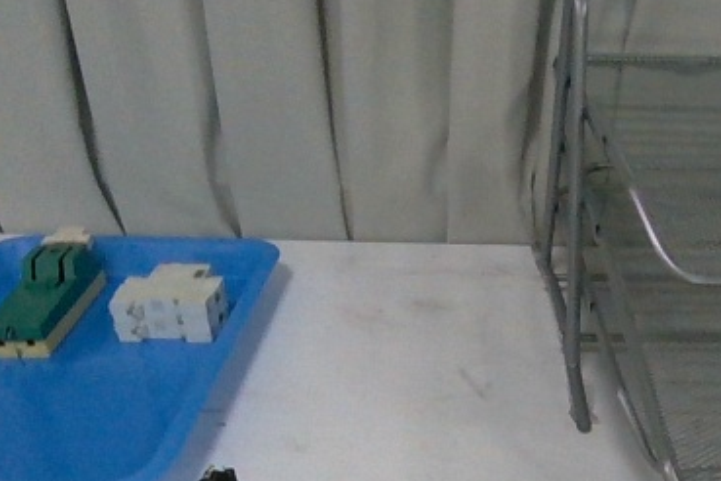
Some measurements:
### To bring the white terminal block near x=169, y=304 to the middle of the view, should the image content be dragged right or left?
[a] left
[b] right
b

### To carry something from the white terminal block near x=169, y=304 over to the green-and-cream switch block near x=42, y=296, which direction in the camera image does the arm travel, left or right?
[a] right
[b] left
b

